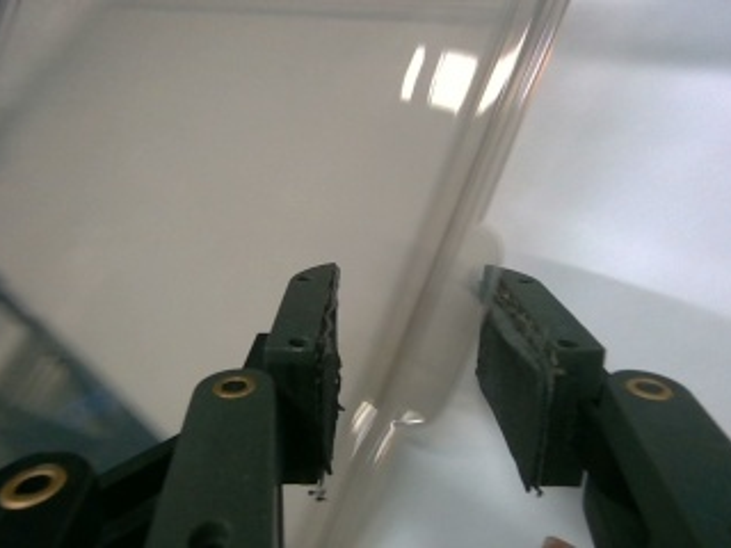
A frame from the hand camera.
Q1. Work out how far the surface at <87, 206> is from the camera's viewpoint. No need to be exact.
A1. 8 inches

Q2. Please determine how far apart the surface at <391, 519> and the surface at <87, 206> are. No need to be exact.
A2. 7 inches

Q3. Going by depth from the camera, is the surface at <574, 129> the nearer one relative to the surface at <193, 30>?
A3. Yes

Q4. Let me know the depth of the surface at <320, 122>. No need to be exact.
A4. 7 inches

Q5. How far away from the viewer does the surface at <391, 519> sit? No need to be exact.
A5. 4 inches

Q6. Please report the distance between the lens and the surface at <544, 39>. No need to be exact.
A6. 6 inches

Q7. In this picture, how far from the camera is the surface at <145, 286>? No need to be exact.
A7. 7 inches

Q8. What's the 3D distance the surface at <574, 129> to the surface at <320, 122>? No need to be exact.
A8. 3 inches

